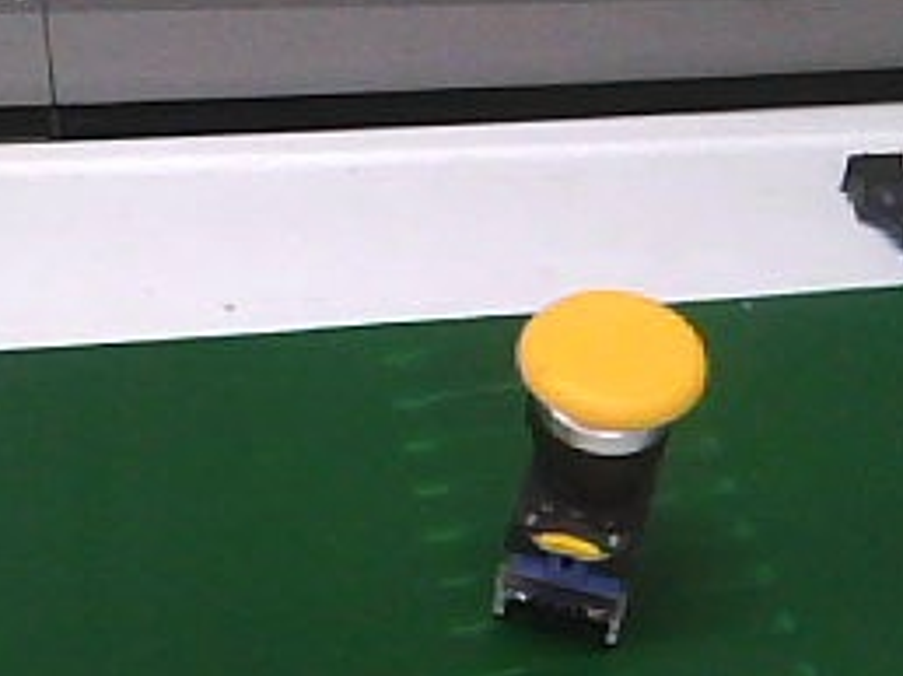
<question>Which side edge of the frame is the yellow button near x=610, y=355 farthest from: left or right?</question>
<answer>left</answer>
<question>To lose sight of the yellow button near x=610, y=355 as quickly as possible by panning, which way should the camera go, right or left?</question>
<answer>left</answer>
